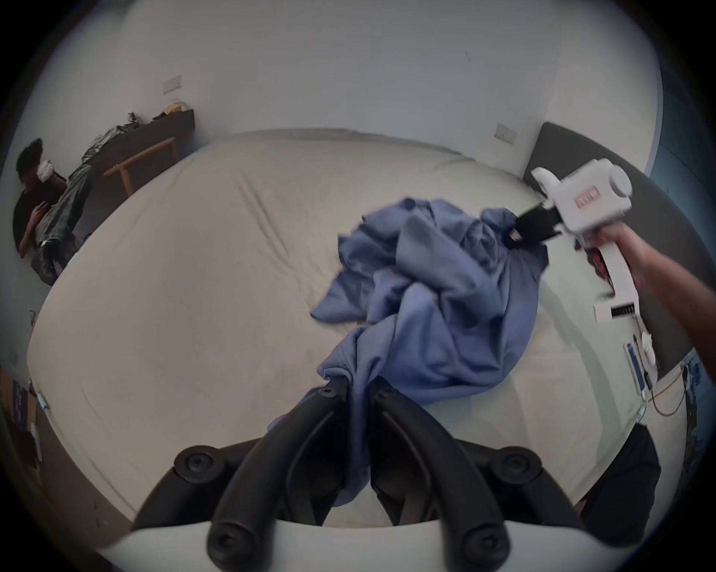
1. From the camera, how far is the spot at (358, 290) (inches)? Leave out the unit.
9.3
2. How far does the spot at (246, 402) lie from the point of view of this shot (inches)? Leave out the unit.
6.0
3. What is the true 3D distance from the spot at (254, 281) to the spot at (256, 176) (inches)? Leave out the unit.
14.4
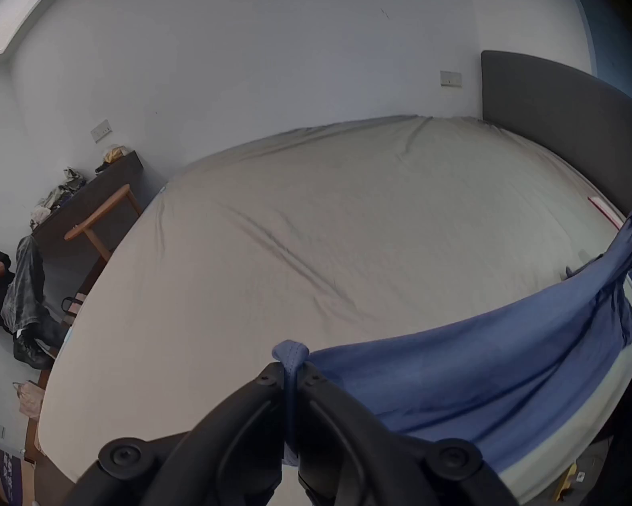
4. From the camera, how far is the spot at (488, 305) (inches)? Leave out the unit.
11.0
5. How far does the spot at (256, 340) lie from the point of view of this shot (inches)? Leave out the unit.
11.9
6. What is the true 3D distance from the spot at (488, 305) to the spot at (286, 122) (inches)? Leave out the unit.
49.0
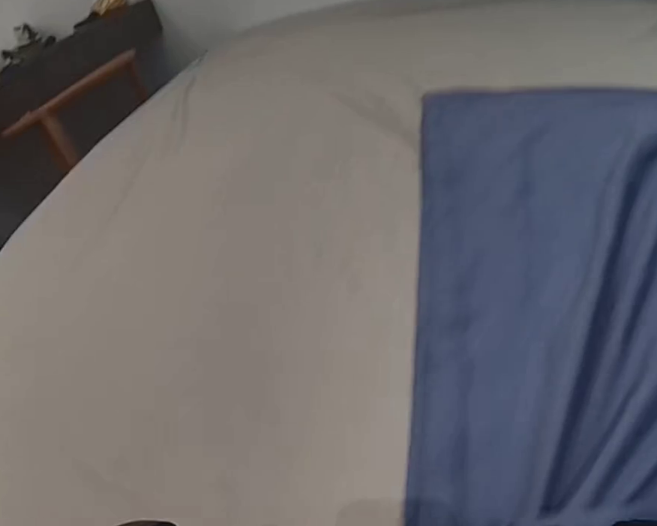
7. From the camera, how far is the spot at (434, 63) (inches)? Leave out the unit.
22.7
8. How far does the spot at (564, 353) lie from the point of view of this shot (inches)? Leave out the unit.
7.7
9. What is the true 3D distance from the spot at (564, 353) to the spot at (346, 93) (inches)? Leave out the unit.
18.2
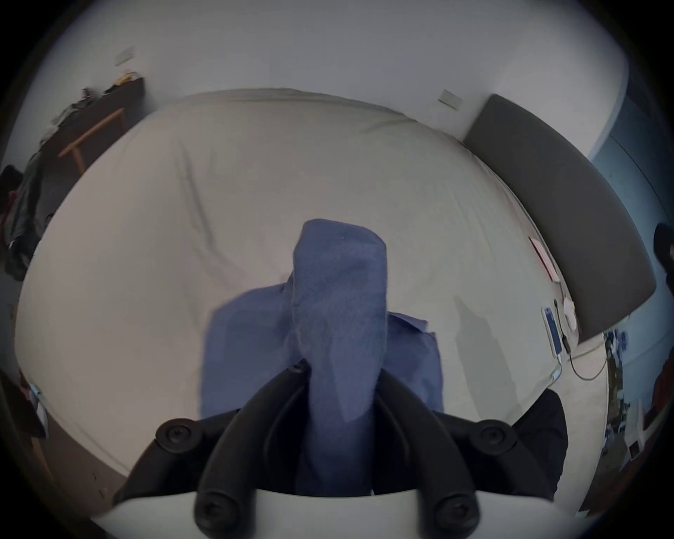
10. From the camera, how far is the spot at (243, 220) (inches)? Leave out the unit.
10.9
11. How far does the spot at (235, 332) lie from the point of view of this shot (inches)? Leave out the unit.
7.2
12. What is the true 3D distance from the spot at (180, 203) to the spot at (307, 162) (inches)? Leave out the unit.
10.8
